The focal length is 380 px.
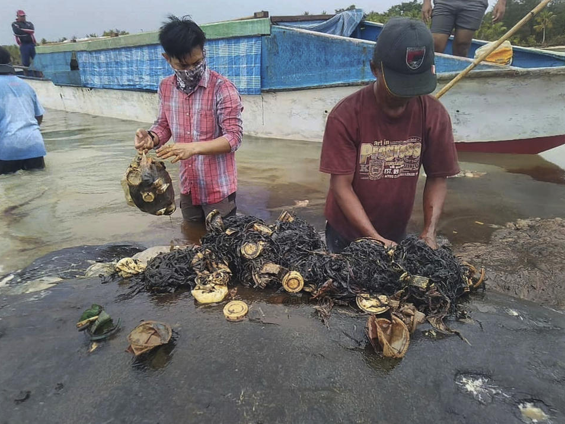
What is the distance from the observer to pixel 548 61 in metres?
7.83

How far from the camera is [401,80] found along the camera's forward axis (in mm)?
2057

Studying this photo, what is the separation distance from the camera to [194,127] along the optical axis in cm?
335

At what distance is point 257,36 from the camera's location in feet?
28.3

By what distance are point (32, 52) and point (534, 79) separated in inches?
738

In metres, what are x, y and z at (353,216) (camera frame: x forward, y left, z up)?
(2.53, -0.47, -0.03)

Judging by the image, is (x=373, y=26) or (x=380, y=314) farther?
(x=373, y=26)

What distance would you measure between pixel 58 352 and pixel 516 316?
2.35m

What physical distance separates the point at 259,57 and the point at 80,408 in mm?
8525

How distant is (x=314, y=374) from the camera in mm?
1633

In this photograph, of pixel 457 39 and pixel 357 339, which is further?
pixel 457 39

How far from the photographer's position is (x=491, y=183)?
5.97 meters

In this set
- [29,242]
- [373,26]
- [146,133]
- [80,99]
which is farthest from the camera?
[80,99]

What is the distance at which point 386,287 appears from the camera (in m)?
2.07

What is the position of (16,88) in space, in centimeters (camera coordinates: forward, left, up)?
(652, 457, 212)

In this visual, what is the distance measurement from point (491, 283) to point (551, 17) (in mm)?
40270

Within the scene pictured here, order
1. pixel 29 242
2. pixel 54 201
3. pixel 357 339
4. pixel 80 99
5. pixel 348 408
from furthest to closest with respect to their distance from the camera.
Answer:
pixel 80 99, pixel 54 201, pixel 29 242, pixel 357 339, pixel 348 408

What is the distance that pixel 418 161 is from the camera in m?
2.64

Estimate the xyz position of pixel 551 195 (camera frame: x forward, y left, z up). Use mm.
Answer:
(5366, -3797, 226)

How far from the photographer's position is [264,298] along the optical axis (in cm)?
212

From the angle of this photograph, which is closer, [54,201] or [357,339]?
[357,339]

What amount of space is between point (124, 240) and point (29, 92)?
433cm

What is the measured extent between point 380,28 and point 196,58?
27.1 feet
